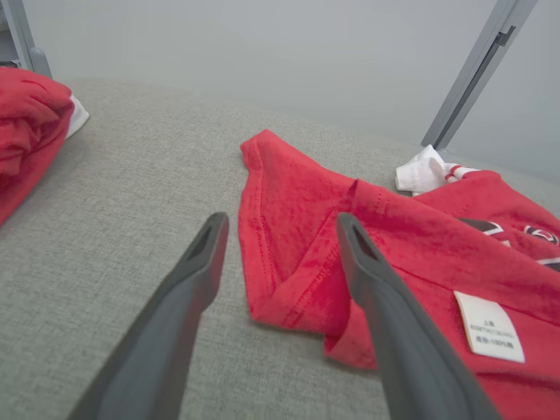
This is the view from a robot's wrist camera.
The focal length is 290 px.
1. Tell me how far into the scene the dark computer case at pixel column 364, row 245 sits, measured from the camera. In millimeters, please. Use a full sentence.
There isn't a dark computer case in this view.
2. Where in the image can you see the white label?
column 489, row 326
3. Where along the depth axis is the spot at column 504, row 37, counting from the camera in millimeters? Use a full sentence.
Measured from the camera, the spot at column 504, row 37 is 491 millimetres away.
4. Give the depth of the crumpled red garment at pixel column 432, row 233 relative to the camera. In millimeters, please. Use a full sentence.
The distance from the camera to the crumpled red garment at pixel column 432, row 233 comes out to 155 millimetres.
